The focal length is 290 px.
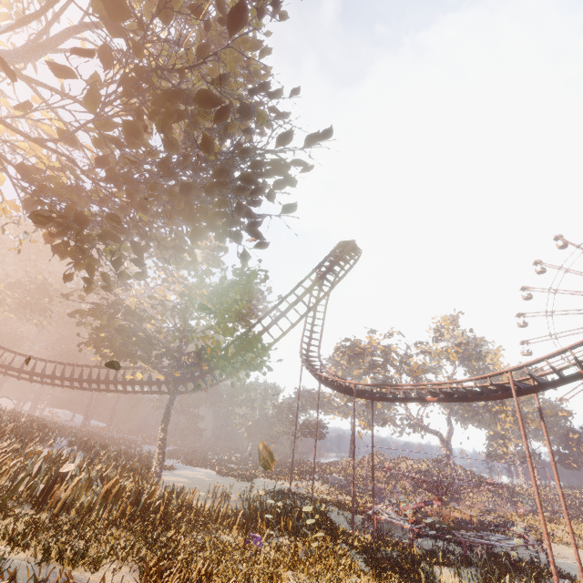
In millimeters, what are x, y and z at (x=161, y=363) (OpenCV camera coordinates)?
(-9122, 5089, 20484)

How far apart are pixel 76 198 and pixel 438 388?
66.0 feet

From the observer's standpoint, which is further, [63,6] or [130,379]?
[130,379]

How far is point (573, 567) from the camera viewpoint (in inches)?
752

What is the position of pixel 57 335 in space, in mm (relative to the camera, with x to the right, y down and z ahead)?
(-51450, 9728, 64188)

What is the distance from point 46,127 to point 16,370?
88.0 ft

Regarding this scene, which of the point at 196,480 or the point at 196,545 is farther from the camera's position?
the point at 196,480

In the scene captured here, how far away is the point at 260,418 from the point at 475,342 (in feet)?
160

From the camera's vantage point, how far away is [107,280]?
9.60 metres

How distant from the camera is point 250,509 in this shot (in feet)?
55.1

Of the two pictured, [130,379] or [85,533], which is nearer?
[85,533]

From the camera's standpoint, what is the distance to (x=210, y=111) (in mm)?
5852

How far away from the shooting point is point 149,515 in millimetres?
10781

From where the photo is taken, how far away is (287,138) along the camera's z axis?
5957 mm

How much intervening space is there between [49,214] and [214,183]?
316 centimetres

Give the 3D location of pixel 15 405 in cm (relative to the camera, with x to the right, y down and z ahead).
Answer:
(-6558, 2721, 6938)

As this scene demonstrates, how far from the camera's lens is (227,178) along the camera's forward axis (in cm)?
683

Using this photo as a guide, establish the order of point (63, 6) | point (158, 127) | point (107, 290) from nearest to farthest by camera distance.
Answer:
point (158, 127) < point (63, 6) < point (107, 290)

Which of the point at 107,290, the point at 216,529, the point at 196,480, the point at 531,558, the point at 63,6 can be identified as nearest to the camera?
the point at 63,6

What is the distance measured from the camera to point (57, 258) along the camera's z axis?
45.5 meters

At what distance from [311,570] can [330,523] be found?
27.2ft

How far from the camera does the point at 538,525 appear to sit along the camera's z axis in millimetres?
33031

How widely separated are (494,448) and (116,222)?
9482 centimetres
